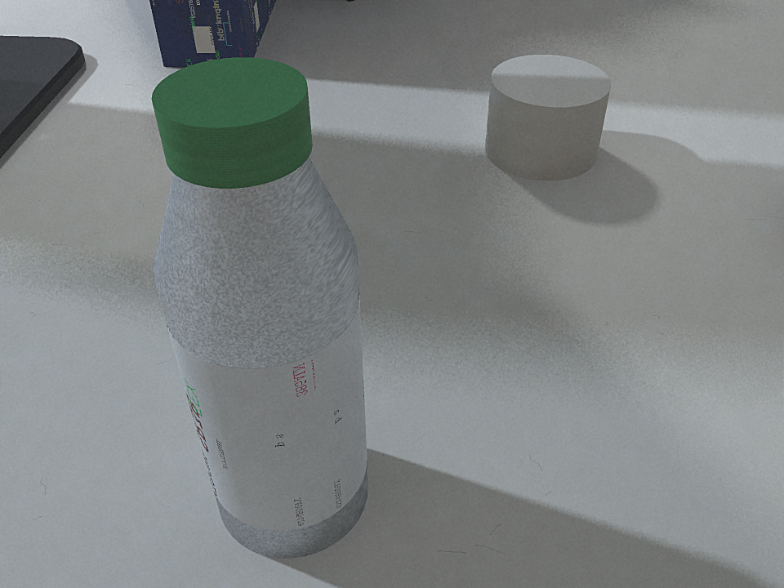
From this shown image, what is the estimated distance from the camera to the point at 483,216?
0.34m

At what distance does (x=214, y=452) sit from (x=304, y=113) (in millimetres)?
94

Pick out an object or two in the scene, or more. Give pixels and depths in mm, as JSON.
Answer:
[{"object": "cylinder", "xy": [545, 116], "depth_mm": 345}]

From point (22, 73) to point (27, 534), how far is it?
0.31 m

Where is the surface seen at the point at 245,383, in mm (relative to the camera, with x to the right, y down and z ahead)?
(-33, 20, 169)

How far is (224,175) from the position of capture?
0.467 ft

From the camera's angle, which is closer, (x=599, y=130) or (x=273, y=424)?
(x=273, y=424)

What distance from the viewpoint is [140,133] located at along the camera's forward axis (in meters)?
0.41

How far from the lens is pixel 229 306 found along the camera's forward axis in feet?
0.51

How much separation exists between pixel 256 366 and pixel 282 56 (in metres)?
0.36

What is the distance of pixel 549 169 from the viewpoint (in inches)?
14.29

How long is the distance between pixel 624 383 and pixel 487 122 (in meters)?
0.16

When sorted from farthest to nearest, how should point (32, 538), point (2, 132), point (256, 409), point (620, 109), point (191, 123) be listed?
1. point (620, 109)
2. point (2, 132)
3. point (32, 538)
4. point (256, 409)
5. point (191, 123)

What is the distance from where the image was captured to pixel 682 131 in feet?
1.32

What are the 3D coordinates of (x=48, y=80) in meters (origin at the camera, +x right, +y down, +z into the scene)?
(-0.196, -0.122, 0.431)

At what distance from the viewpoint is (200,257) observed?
6.03 inches

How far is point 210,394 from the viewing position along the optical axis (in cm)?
17.5
